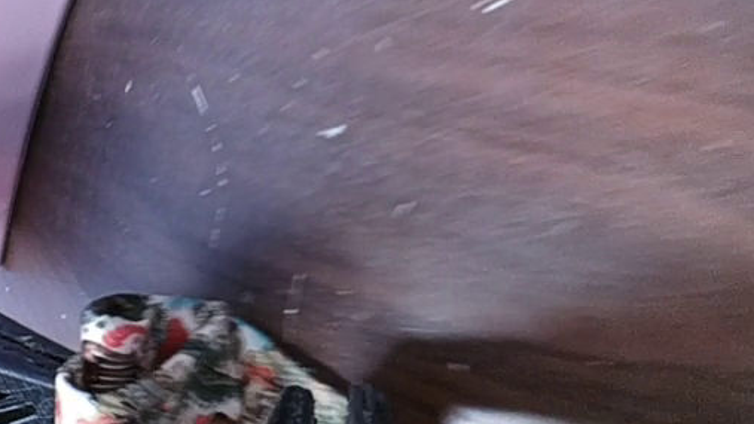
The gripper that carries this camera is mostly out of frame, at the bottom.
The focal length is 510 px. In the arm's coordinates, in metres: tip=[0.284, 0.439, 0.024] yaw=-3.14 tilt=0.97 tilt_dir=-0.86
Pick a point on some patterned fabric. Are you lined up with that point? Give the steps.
Patterned fabric: at (168, 393)
Where the gripper would land if lowered vertically: (330, 408)
Offset right in the picture ≈ -0.034 m
Offset up in the picture ≈ 0.000 m
Picture right, in the arm's axes = (cos(yaw), sin(yaw)) = (cos(-3.14), sin(-3.14)) = (-1.000, -0.002)
Picture up, in the arm's axes = (-sin(yaw), cos(yaw)) = (0.002, -1.000)
Move = offset right · picture right + offset up · picture up = -0.034 · (-1.000, -0.002) + 0.000 · (0.002, -1.000) = (0.034, 0.000) m
Target = tip + move = (0.284, 0.439) + (0.034, 0.000) = (0.318, 0.439) m
Distance to move = √(0.034² + 0.000²) = 0.034 m
Lined up (within 0.02 m)? 0.034 ≥ 0.02, so no
